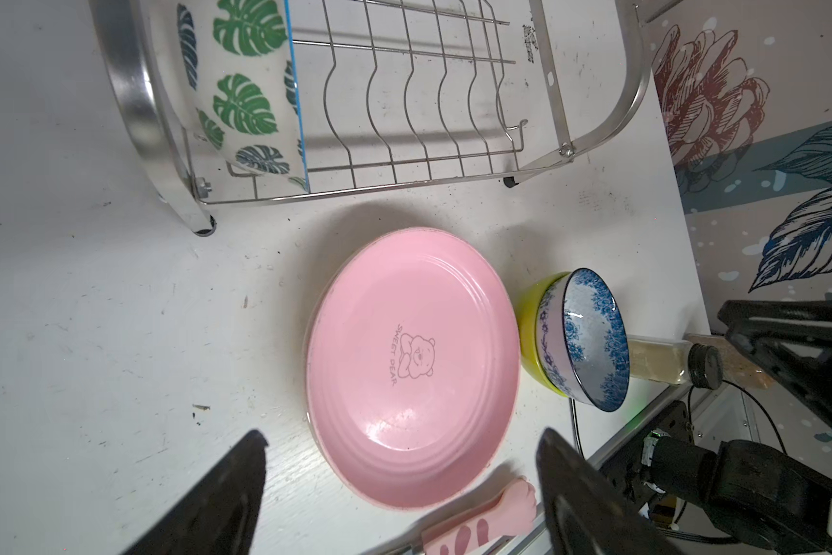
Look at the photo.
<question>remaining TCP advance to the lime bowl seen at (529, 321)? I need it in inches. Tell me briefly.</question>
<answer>7.2 in along the approach axis.</answer>
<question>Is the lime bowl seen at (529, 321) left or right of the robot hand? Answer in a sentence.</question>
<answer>For the lime bowl seen at (529, 321), it's right.</answer>
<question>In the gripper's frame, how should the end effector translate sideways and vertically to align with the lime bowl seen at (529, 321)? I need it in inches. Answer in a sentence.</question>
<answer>Go 4.9 in to the right and 3.9 in down.</answer>
